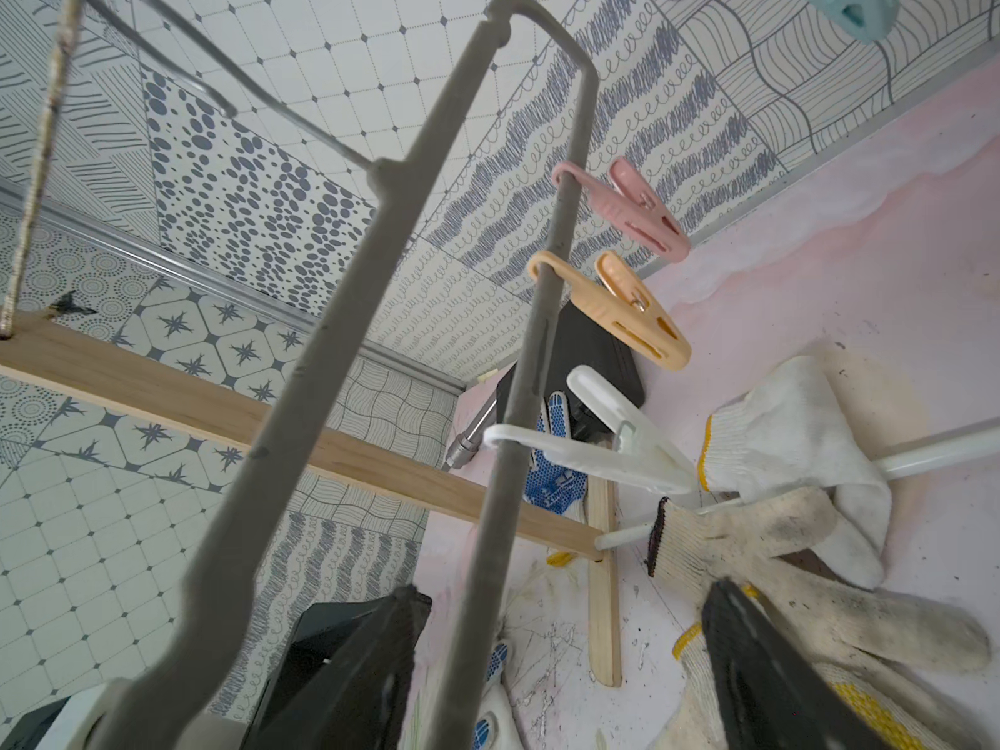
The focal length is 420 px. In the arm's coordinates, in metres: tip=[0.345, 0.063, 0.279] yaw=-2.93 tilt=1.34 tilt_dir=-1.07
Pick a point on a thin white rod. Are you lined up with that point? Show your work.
Thin white rod: at (981, 444)
Going straight down, the gripper lands at: (937, 708)
Gap right in the picture ≈ 0.080 m
Gap up in the picture ≈ 0.110 m
Picture right, in the arm's axes = (cos(yaw), sin(yaw)) = (cos(-2.93), sin(-2.93)) = (-0.978, -0.210)
Picture up, in the arm's axes = (-sin(yaw), cos(yaw)) = (0.210, -0.978)
Move = gap right * picture right + gap up * picture up = 0.080 * (-0.978, -0.210) + 0.110 * (0.210, -0.978) = (-0.055, -0.124) m
Target = tip + move = (0.345, 0.063) + (-0.055, -0.124) = (0.290, -0.061) m
Length of the move = sqrt((-0.055)^2 + (-0.124)^2) = 0.136 m
Lined up (within 0.02 m)? 0.136 >= 0.02, so no
